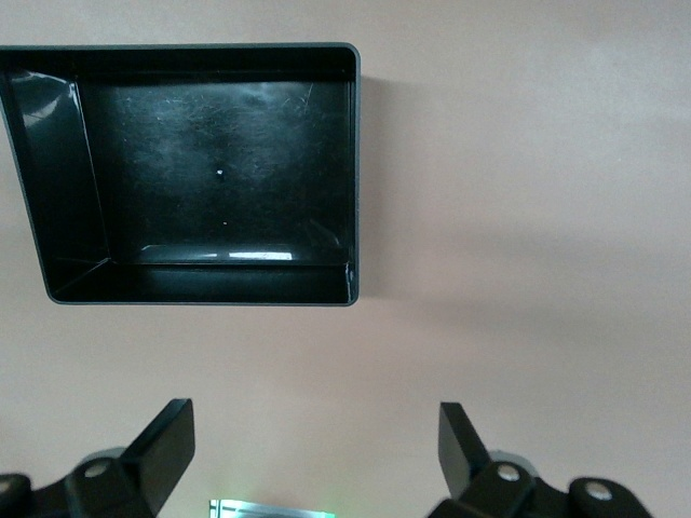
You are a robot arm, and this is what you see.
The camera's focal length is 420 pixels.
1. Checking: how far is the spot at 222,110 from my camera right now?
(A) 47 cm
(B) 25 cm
A
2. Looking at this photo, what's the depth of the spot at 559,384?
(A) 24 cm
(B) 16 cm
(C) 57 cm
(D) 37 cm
C
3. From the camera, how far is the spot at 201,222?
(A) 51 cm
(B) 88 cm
A
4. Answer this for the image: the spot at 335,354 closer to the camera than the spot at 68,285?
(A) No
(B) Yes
A
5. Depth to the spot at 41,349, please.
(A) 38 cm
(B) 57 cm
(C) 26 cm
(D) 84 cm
B
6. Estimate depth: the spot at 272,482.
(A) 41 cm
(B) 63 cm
B
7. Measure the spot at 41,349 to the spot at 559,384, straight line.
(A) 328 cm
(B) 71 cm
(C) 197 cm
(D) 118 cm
B
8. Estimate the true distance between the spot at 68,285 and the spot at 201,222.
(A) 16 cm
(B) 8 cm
A
